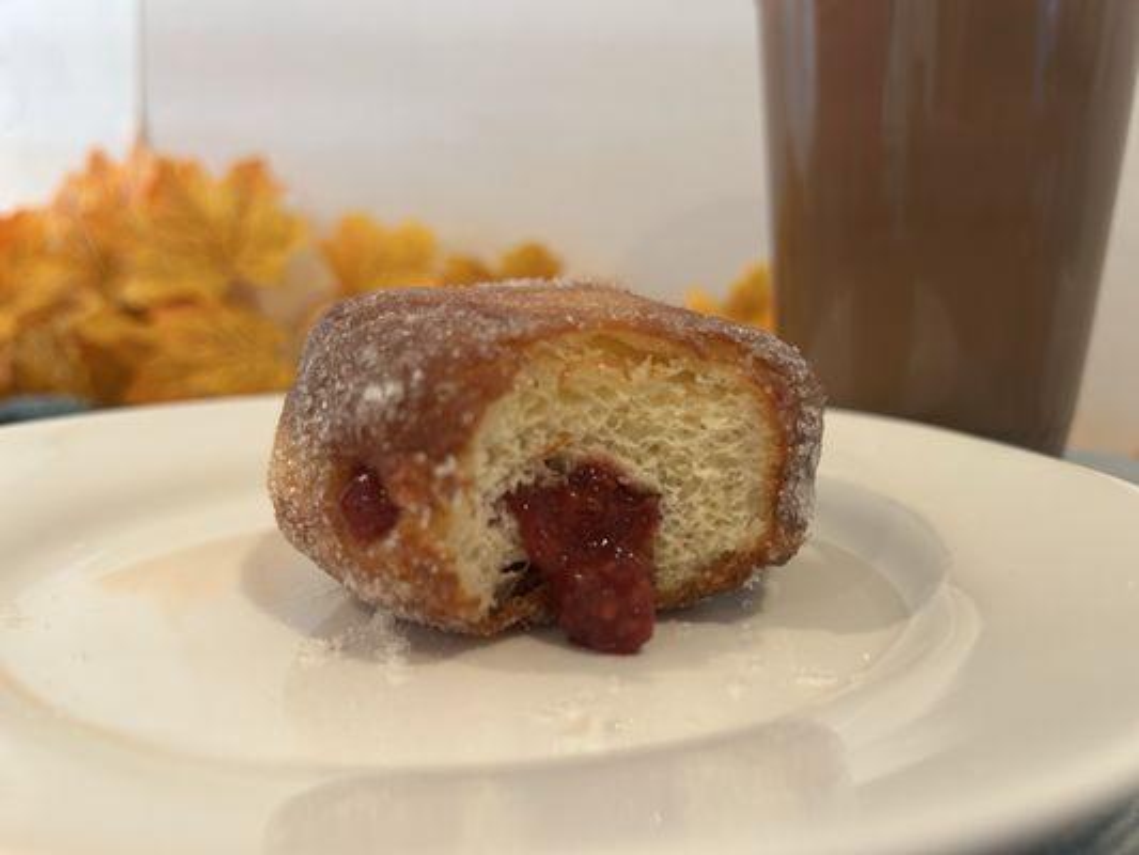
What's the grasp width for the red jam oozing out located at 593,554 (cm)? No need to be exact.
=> Edge to edge, the red jam oozing out located at 593,554 spans 2 centimetres.
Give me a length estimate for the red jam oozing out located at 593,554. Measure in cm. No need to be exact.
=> The longest measurement of the red jam oozing out located at 593,554 is around 3 centimetres.
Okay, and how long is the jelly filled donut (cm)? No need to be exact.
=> Tip to tip, the jelly filled donut measures about 8 centimetres.
